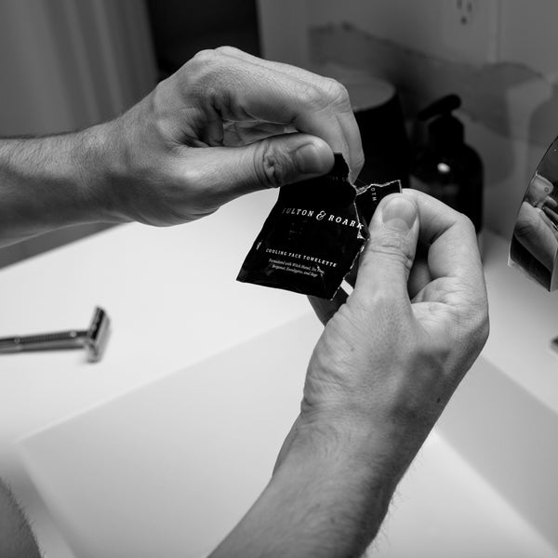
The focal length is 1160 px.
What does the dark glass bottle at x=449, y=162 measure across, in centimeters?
6.8 centimeters.
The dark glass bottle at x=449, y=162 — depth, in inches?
46.1 inches.
